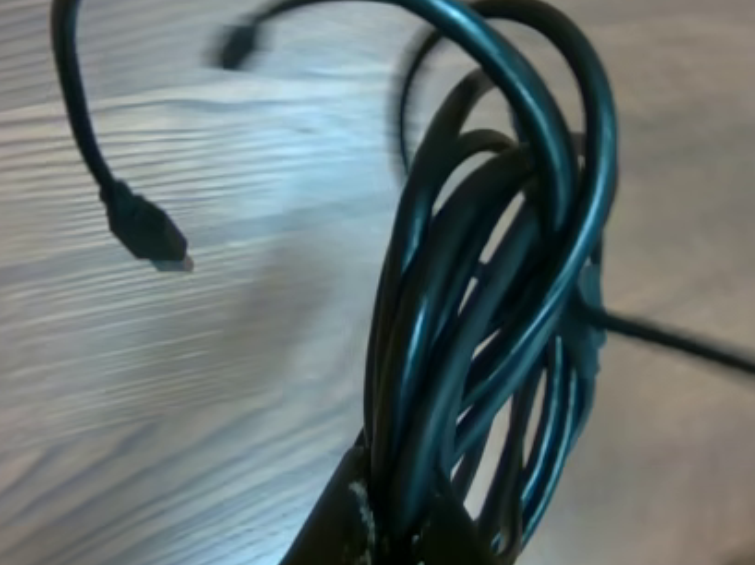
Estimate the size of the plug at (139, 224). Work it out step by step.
Actual size: about 5.6 cm
Edges: (104, 189), (185, 270)
Apparent size = sqrt((185 - 104)^2 + (270 - 189)^2) = 115 px
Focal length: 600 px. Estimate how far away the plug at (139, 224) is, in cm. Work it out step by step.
Depth = focal length * actual size / apparent size = 600 * 5.6 / 115 = 29.2 cm
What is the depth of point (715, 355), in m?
0.39
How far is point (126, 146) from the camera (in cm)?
30.0
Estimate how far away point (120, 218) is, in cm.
29.9
